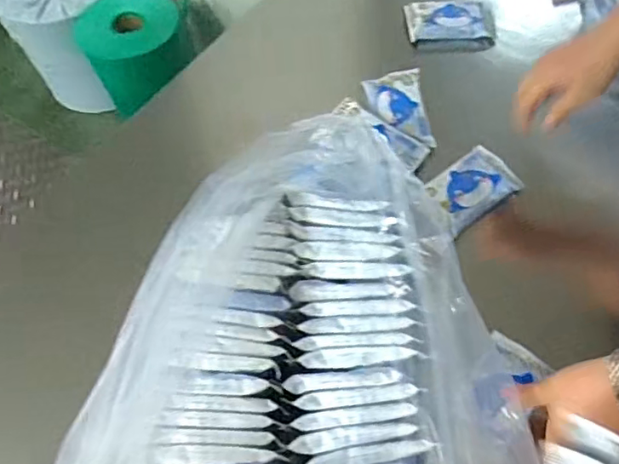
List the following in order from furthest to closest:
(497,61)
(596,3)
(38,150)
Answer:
1. (38,150)
2. (497,61)
3. (596,3)

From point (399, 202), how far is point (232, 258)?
0.185 m

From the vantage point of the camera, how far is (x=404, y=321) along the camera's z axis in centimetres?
57.8

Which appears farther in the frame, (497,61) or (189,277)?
(497,61)

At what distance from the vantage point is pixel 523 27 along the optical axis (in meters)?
1.022

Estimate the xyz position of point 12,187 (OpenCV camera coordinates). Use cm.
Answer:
(-54.1, -7.8, 114.3)

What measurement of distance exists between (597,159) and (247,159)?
633 mm

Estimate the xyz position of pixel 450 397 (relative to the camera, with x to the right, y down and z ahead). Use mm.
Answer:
(131, 153, 510)

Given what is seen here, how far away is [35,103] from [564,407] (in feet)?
6.249

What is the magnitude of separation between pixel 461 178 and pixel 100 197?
0.690 m

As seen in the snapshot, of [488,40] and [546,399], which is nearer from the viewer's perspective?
[546,399]

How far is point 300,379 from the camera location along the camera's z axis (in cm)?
56.7

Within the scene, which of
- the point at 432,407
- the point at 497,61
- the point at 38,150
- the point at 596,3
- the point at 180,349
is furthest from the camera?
the point at 38,150

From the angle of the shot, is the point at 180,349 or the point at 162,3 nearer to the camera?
the point at 180,349

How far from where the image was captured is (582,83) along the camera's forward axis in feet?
2.015

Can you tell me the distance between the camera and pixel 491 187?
2.440ft

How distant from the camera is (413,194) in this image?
60.6 centimetres

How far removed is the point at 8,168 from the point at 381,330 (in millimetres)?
894

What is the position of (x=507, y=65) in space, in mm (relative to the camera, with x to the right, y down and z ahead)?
(355, -297, 1008)

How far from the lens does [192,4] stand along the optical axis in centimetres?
182.1

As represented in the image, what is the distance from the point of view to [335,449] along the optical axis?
525 mm

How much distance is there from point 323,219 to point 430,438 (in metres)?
0.272

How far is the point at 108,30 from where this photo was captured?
5.470 ft
